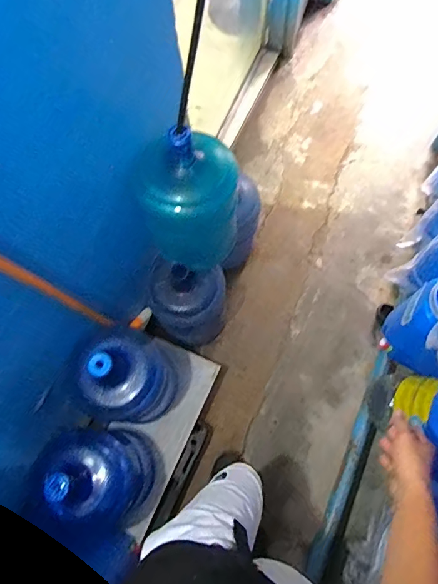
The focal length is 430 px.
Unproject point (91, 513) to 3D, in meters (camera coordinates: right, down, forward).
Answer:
(-0.301, 0.521, 1.018)

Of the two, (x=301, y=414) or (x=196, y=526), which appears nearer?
(x=196, y=526)

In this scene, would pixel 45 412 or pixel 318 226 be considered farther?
pixel 318 226

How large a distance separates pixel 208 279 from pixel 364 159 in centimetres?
100.8

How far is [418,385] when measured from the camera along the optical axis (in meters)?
1.211

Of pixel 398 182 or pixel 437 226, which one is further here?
pixel 398 182

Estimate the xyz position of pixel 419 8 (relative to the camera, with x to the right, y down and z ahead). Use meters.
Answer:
(0.969, -1.370, 2.088)

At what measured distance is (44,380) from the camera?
3.549ft

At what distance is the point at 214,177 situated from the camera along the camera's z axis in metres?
1.008

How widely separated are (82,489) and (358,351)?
3.573 feet

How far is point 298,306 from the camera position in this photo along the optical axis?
166.8cm

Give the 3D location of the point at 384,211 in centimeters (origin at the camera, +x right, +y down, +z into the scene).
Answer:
(67.3, -32.7, 175.9)

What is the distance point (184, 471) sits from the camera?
1394 mm

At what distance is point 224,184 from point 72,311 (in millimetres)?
477

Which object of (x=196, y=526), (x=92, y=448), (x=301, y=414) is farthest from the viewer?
(x=301, y=414)

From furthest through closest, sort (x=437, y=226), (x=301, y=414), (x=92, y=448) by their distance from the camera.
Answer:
(x=301, y=414), (x=437, y=226), (x=92, y=448)

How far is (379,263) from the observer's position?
1.703 m

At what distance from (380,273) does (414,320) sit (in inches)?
22.54

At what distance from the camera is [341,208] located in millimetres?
1777

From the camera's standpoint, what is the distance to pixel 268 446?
1469 mm

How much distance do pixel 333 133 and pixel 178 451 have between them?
1.445 m

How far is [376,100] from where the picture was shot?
76.28 inches

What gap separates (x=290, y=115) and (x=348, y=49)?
1.565 ft
